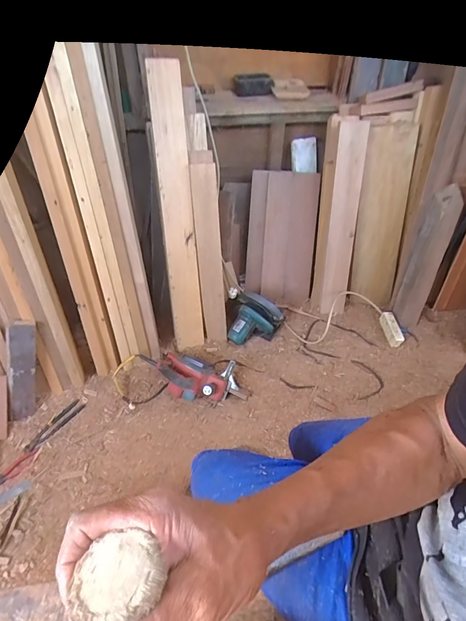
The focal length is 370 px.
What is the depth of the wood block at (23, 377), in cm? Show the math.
Edges: (20, 321), (22, 420)
Actual size ≈ 32.9 cm
Size in pixels = sqrt((22 - 20)^2 + (420 - 321)^2) = 99 px
Distance from the camera = focal length * actual size / size in pixels = 370 * 32.9 / 99 = 123.0 cm
